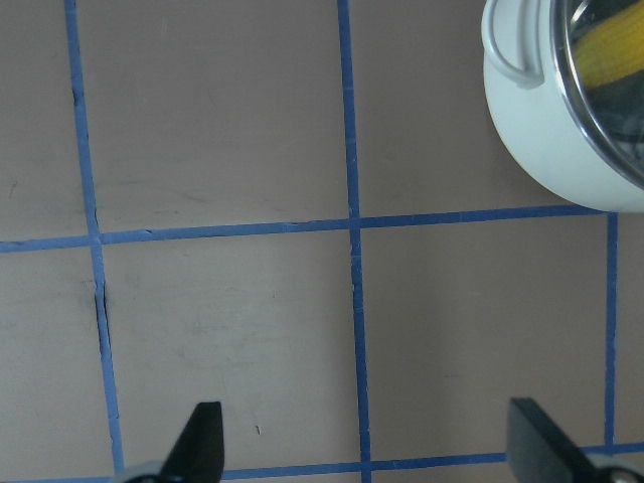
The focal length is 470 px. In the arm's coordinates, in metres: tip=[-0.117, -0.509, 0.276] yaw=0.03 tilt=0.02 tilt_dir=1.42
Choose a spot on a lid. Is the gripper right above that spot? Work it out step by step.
Lid: pixel (598, 34)
Spot straight below the gripper: (337, 278)
Offset right in the picture ≈ 0.189 m
Offset up in the picture ≈ 0.190 m
Picture right, in the arm's axes = (cos(yaw), sin(yaw)) = (cos(0.03), sin(0.03)) = (1.000, 0.030)
Picture up, in the arm's axes = (-sin(yaw), cos(yaw)) = (-0.030, 1.000)
Move = offset right × picture right + offset up × picture up = 0.189 × (1.000, 0.030) + 0.190 × (-0.030, 1.000) = (0.183, 0.196) m
New position = tip + move = (-0.117, -0.509) + (0.183, 0.196) = (0.066, -0.313) m
Distance to move = √(0.183² + 0.196²) = 0.268 m
Lined up (within 0.02 m)? 0.268 ≥ 0.02, so no
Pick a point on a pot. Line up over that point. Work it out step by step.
Pot: pixel (571, 126)
Spot straight below the gripper: (337, 278)
Offset right in the picture ≈ 0.145 m
Offset up in the picture ≈ 0.117 m
Picture right, in the arm's axes = (cos(yaw), sin(yaw)) = (cos(0.03), sin(0.03)) = (1.000, 0.030)
Picture up, in the arm's axes = (-sin(yaw), cos(yaw)) = (-0.030, 1.000)
Move = offset right × picture right + offset up × picture up = 0.145 × (1.000, 0.030) + 0.117 × (-0.030, 1.000) = (0.141, 0.121) m
New position = tip + move = (-0.117, -0.509) + (0.141, 0.121) = (0.024, -0.388) m
Distance to move = √(0.141² + 0.121²) = 0.186 m
Lined up before moving (within 0.02 m)? 0.186 ≥ 0.02, so no
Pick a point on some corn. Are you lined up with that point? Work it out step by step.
Corn: pixel (609, 54)
Spot straight below the gripper: (337, 278)
Offset right in the picture ≈ 0.193 m
Offset up in the picture ≈ 0.173 m
Picture right, in the arm's axes = (cos(yaw), sin(yaw)) = (cos(0.03), sin(0.03)) = (1.000, 0.030)
Picture up, in the arm's axes = (-sin(yaw), cos(yaw)) = (-0.030, 1.000)
Move = offset right × picture right + offset up × picture up = 0.193 × (1.000, 0.030) + 0.173 × (-0.030, 1.000) = (0.188, 0.179) m
New position = tip + move = (-0.117, -0.509) + (0.188, 0.179) = (0.071, -0.330) m
Distance to move = √(0.188² + 0.179²) = 0.260 m
Lined up (within 0.02 m)? 0.260 ≥ 0.02, so no
